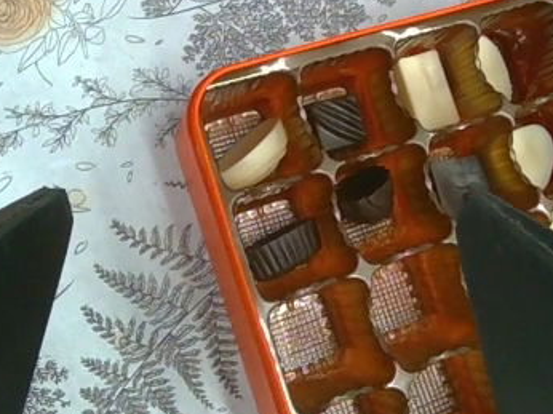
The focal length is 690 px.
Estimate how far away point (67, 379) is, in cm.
27.9
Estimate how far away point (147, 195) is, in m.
0.30
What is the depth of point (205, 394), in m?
0.29
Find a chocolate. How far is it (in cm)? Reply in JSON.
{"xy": [366, 189], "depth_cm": 29.7}
